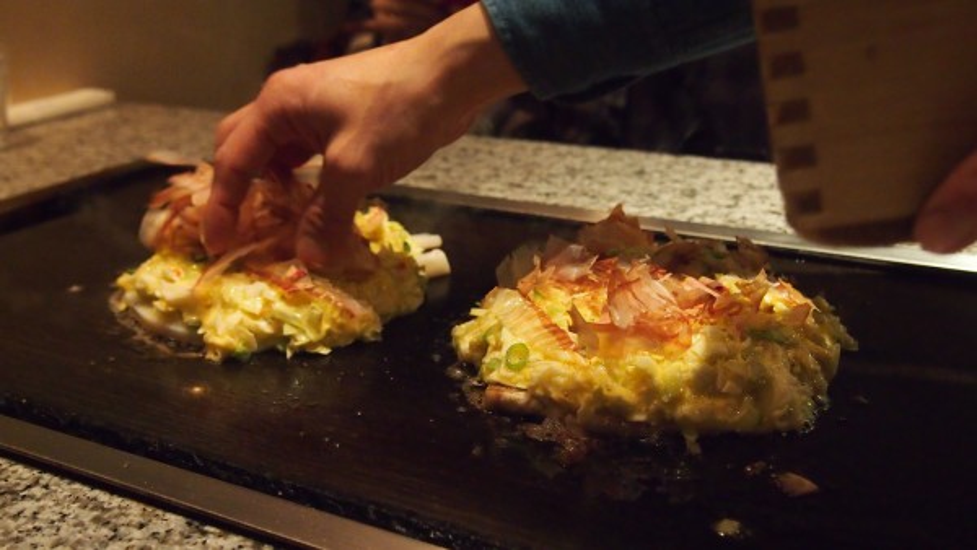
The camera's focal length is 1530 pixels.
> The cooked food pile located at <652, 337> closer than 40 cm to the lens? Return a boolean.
False
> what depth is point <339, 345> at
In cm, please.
Approx. 73.3 cm.
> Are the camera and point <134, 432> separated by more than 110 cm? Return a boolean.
False
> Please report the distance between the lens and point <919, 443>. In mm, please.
Approx. 635 mm.
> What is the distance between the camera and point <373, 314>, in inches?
Approx. 29.2 in.
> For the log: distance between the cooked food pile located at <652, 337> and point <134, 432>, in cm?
Approx. 22.4 cm.
